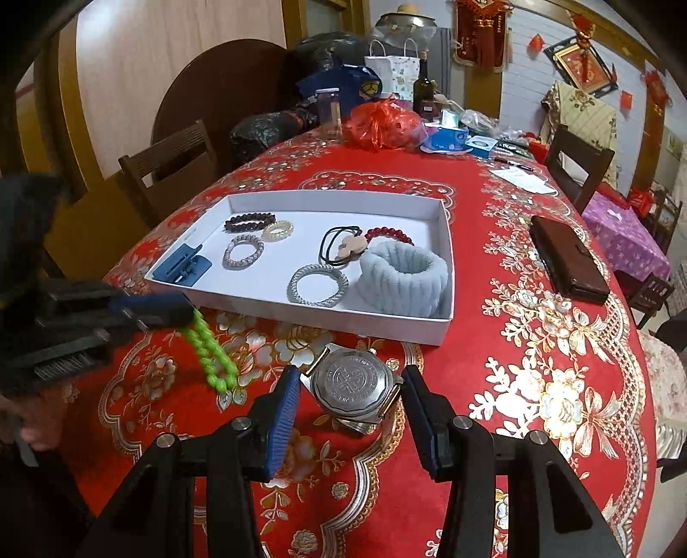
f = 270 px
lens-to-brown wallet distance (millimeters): 246
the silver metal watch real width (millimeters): 38
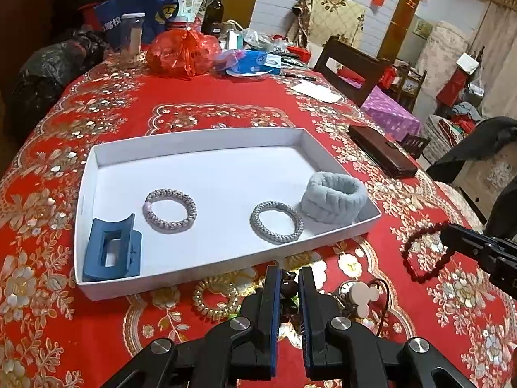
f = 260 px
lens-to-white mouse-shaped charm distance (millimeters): 232
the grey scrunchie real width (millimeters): 73
